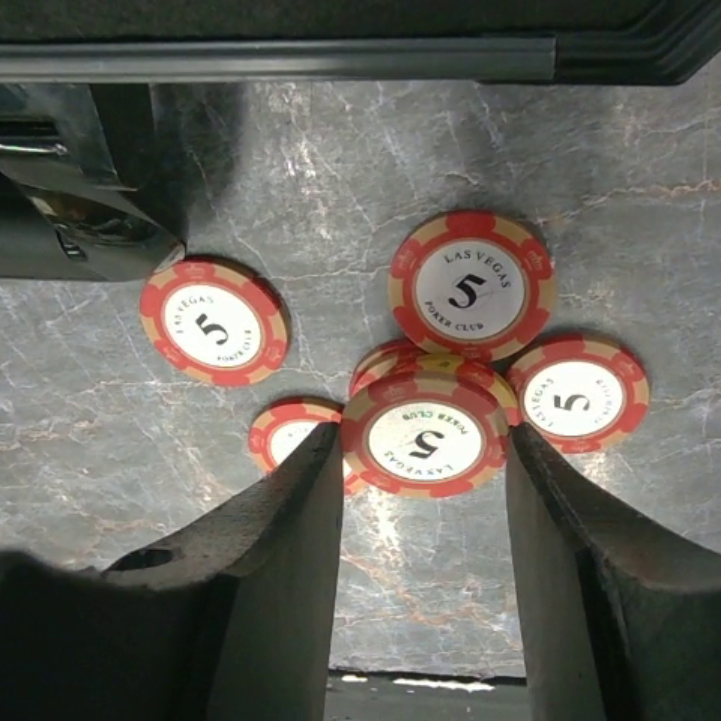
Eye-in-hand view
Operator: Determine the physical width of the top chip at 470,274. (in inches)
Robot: 1.6 inches
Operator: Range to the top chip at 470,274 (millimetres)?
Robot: 153 millimetres
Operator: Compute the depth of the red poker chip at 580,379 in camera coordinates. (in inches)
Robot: 6.7 inches
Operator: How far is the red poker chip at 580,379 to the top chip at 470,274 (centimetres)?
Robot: 4.2 centimetres
